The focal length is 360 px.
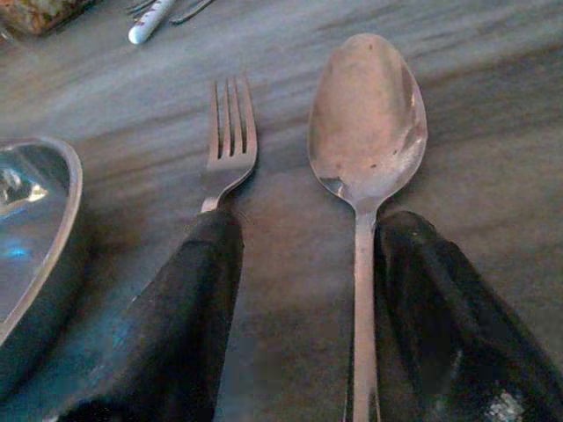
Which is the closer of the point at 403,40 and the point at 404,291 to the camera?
the point at 404,291

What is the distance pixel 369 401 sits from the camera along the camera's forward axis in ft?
0.256

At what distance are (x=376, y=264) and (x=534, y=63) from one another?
93 millimetres

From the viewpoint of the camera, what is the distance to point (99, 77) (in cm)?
25.5

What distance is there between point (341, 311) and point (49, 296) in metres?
0.086

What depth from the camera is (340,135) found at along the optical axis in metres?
0.129

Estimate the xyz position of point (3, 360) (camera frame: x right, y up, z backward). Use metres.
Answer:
(-0.075, -0.042, -0.095)

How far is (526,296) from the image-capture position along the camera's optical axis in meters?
0.083

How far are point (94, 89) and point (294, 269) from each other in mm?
216

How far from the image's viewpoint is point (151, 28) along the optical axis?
0.899 feet

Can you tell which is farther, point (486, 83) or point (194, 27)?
point (194, 27)

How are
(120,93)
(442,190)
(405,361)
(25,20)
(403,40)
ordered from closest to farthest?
(405,361), (442,190), (403,40), (120,93), (25,20)

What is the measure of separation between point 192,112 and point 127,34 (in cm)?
16.8

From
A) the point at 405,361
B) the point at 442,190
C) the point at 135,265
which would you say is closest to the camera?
the point at 405,361

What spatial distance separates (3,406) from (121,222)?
7.0 centimetres

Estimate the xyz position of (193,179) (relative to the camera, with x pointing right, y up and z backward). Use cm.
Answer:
(-3.7, 1.1, -15.0)

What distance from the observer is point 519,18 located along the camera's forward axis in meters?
0.139

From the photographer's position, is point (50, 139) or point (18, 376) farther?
point (50, 139)

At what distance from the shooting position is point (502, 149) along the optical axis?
0.109m

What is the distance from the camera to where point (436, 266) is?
0.073m

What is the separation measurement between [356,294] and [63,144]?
5.06 inches

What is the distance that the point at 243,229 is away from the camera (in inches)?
4.90

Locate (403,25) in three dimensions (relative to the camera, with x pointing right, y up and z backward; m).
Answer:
(0.055, 0.082, -0.163)
